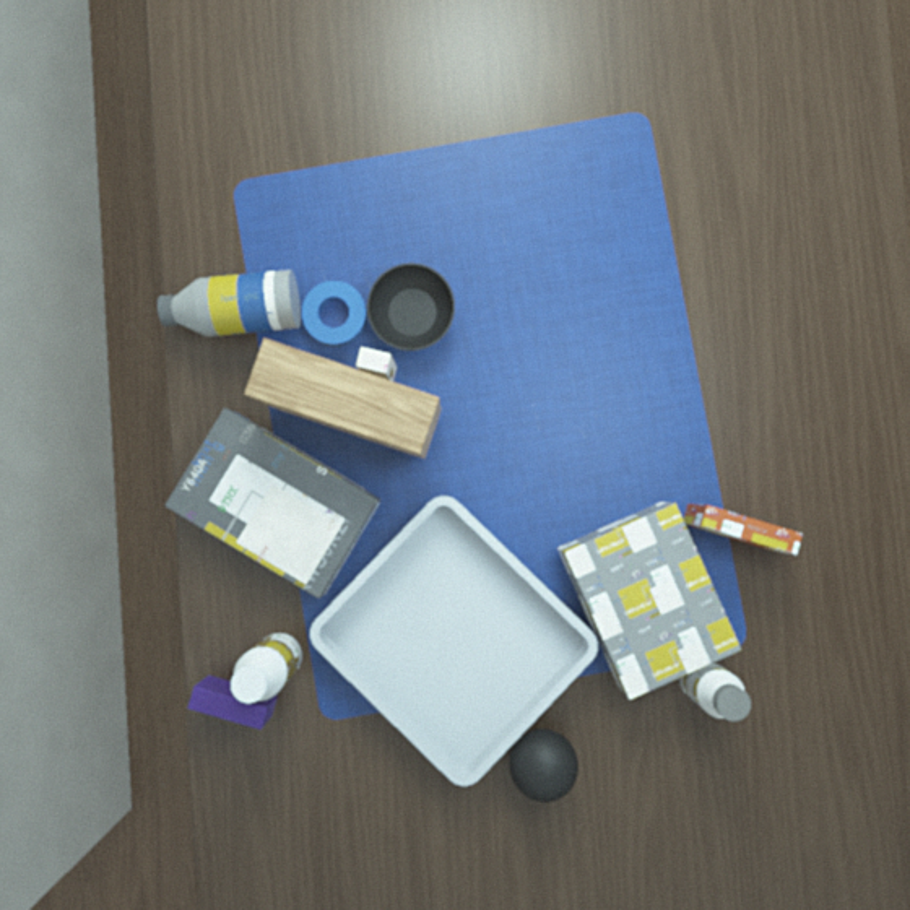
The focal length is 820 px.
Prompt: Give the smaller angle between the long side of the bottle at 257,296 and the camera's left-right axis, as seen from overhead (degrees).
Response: 5

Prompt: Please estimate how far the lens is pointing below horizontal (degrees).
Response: 88

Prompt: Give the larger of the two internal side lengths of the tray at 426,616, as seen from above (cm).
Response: 20.0

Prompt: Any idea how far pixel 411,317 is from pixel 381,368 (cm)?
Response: 10.6

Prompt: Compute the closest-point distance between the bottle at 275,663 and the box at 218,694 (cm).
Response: 1.5

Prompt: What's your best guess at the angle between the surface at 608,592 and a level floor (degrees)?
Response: 0

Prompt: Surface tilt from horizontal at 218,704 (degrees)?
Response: 1

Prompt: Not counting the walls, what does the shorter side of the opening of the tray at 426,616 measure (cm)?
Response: 17.8

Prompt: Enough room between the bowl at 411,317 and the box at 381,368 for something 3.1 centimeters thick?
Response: No.

